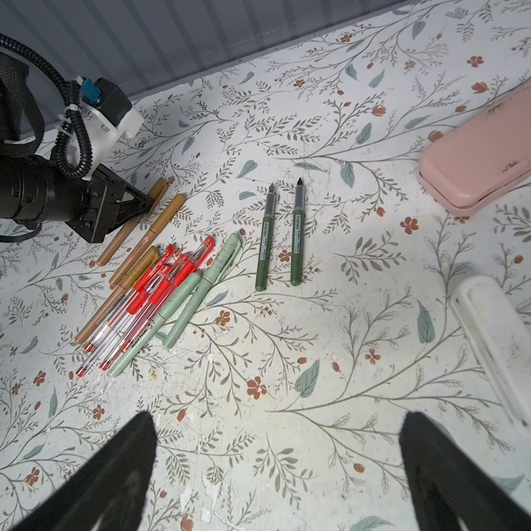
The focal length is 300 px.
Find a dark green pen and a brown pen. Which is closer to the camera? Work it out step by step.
Dark green pen: pixel (300, 189), depth ≈ 33.7 cm
Brown pen: pixel (164, 218), depth ≈ 38.3 cm
Compare the depths: 33.7 < 38.3
Answer: dark green pen
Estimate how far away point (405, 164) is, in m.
0.321
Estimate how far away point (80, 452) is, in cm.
30.7
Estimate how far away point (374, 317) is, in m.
0.271
